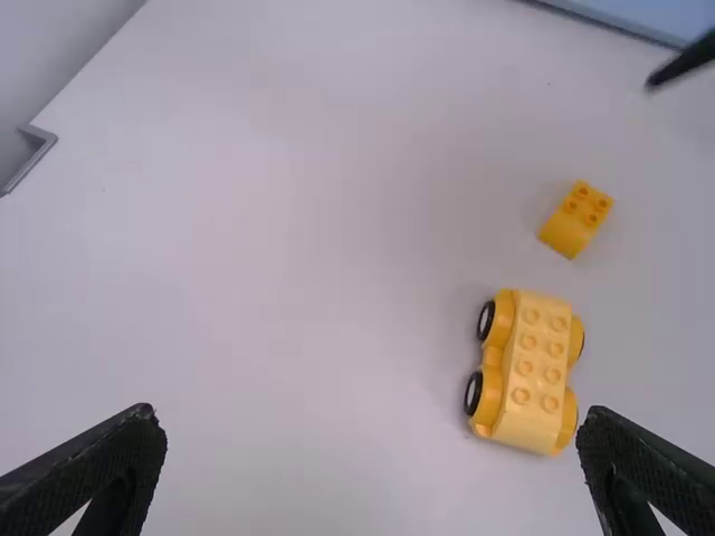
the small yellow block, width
About 32 millimetres across.

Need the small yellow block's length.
Probably 54 millimetres.

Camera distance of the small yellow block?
Roughly 310 millimetres from the viewpoint.

